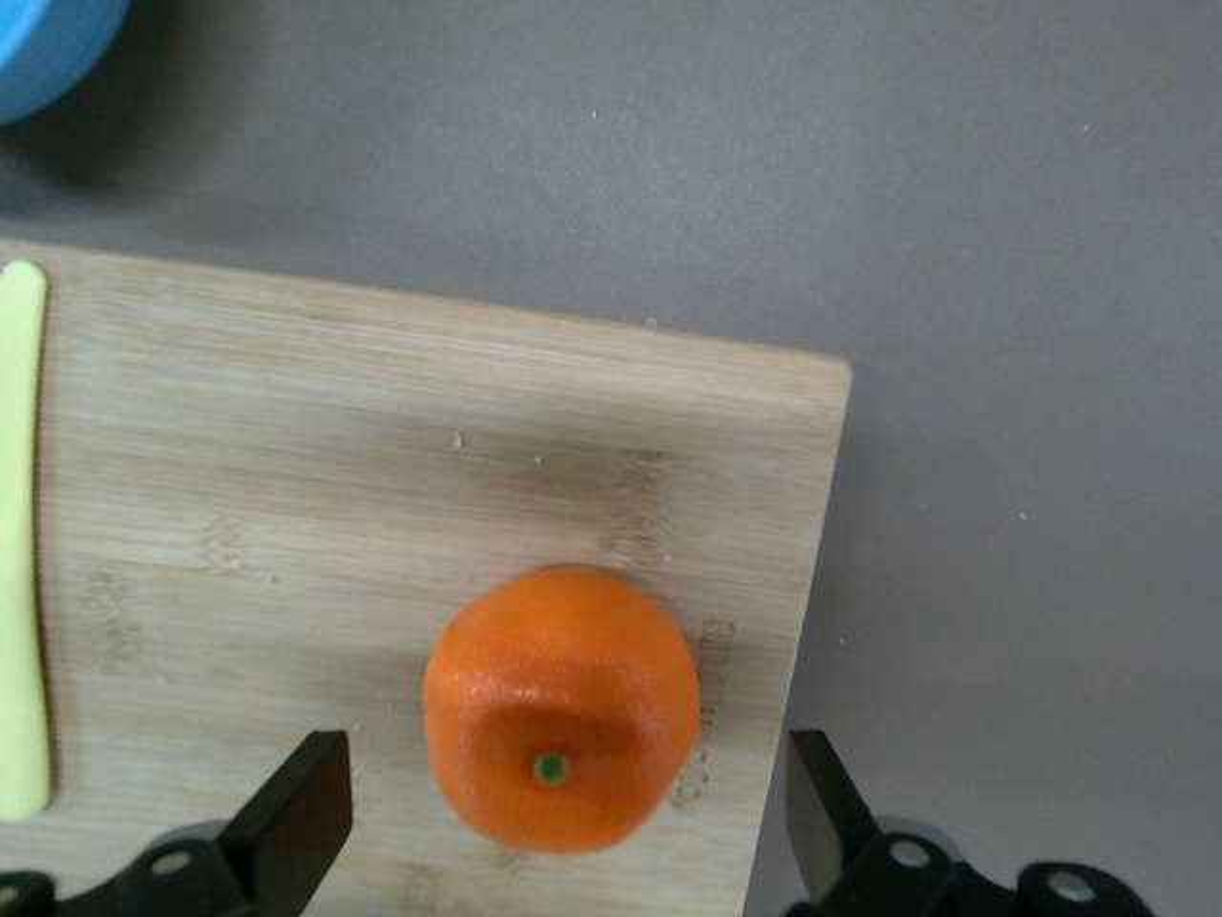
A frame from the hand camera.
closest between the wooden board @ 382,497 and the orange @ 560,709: The orange.
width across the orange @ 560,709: 2.7 in.
